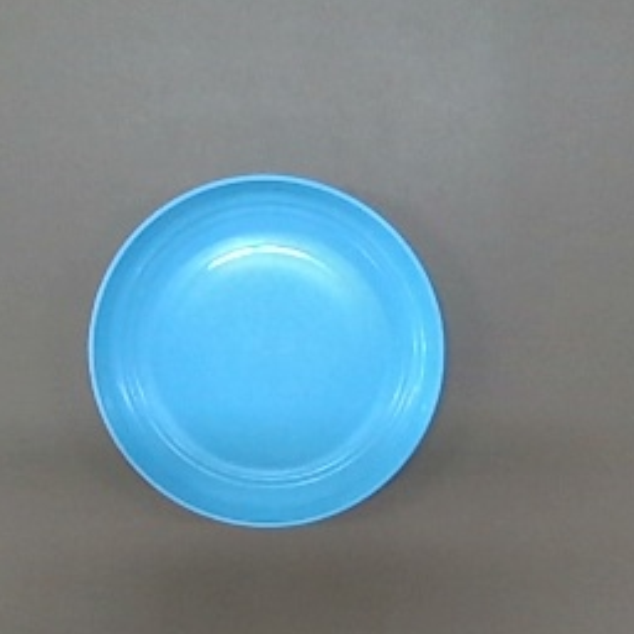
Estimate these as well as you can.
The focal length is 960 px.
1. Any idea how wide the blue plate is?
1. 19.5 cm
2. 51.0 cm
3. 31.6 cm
1. 19.5 cm
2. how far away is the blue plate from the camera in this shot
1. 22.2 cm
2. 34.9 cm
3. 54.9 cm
3. 54.9 cm
